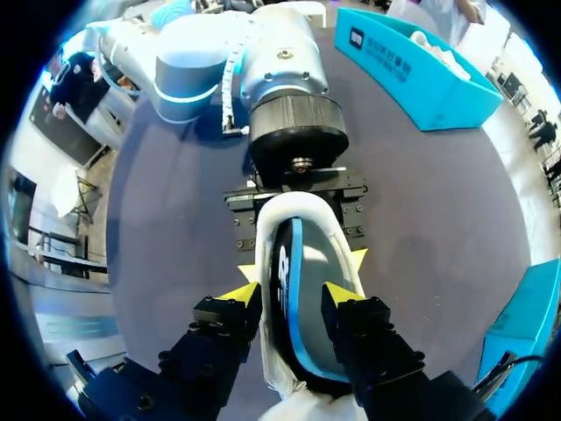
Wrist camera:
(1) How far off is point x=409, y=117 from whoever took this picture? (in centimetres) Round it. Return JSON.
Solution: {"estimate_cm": 26}
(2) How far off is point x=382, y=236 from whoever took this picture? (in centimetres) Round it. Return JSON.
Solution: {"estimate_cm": 21}
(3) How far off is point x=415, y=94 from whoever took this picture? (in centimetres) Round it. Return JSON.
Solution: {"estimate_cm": 22}
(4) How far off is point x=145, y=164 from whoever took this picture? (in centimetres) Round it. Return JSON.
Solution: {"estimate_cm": 27}
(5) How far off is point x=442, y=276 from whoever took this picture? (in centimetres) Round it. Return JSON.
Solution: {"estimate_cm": 18}
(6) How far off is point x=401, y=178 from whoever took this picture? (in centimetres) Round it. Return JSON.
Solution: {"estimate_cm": 23}
